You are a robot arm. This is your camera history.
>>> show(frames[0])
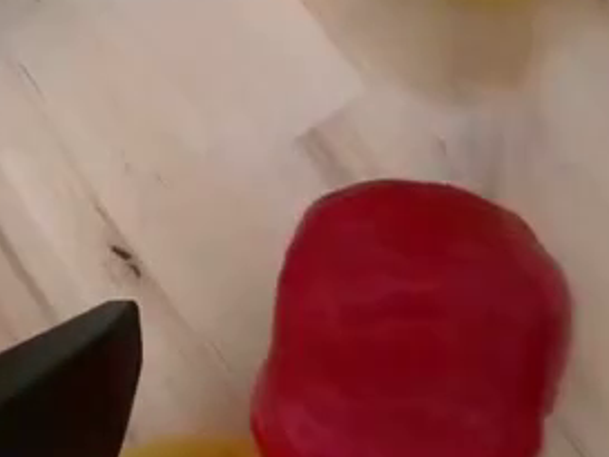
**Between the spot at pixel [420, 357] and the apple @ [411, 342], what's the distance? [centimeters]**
0.3 centimetres

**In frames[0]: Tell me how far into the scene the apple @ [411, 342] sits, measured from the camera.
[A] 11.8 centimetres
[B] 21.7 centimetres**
[A]

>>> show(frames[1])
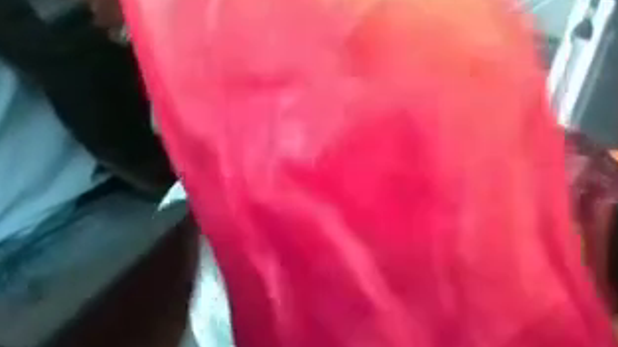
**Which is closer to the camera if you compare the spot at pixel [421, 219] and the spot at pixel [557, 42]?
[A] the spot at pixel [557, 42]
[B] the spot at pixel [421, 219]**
[B]

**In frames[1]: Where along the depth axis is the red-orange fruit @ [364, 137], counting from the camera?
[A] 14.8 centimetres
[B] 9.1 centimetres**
[B]

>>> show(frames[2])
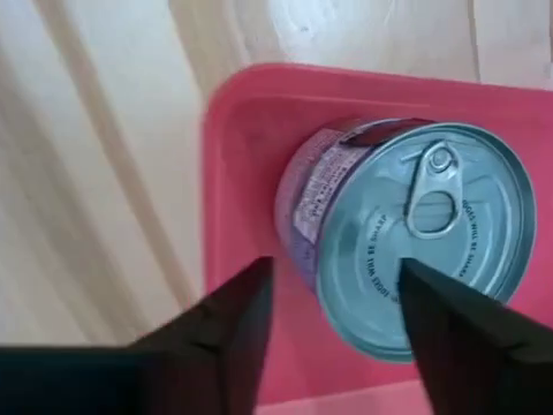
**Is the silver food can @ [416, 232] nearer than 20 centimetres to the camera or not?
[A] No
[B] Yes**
[B]

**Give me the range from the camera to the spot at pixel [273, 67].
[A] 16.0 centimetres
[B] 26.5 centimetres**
[A]

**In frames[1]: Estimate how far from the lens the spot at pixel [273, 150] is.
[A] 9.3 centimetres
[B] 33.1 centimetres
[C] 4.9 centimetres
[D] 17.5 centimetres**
[A]

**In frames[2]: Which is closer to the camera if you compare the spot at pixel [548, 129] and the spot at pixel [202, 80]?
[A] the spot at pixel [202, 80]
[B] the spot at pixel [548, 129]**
[A]

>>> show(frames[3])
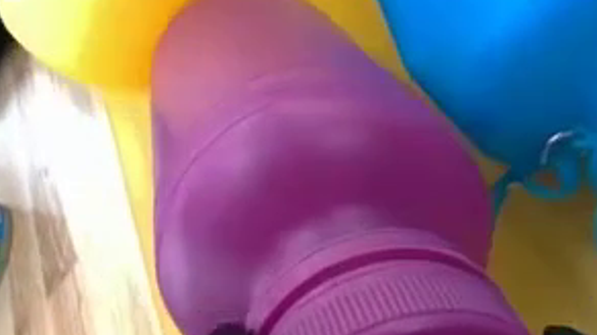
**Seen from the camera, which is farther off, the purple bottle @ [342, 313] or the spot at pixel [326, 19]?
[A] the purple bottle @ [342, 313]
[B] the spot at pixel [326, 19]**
[B]

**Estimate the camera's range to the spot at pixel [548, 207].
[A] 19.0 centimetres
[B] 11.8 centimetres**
[A]

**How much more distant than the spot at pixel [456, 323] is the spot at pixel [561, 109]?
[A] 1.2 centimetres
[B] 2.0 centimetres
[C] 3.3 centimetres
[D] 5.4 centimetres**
[D]

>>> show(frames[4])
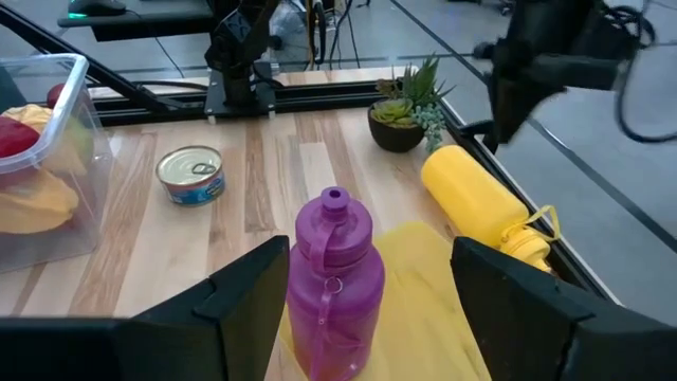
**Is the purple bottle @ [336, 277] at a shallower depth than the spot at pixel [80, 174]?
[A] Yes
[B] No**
[A]

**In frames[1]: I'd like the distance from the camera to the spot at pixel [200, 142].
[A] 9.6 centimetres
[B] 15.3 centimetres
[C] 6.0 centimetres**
[A]

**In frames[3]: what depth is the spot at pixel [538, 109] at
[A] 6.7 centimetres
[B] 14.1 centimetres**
[B]

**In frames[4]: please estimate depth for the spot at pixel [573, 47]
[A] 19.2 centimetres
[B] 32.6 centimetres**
[B]

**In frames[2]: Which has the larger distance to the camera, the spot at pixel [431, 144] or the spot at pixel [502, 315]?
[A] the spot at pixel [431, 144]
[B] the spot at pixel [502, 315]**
[A]

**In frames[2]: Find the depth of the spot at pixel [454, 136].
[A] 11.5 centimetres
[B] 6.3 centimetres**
[A]

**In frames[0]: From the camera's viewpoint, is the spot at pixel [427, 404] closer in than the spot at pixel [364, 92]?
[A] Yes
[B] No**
[A]

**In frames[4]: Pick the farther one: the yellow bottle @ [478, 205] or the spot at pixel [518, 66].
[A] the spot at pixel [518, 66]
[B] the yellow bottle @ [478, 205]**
[B]

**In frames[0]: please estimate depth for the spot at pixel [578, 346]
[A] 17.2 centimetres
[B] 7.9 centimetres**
[A]

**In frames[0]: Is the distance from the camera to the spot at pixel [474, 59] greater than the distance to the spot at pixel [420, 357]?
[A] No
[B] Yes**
[B]

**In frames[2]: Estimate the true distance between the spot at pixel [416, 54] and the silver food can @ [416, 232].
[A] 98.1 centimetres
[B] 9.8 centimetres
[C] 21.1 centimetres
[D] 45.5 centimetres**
[B]

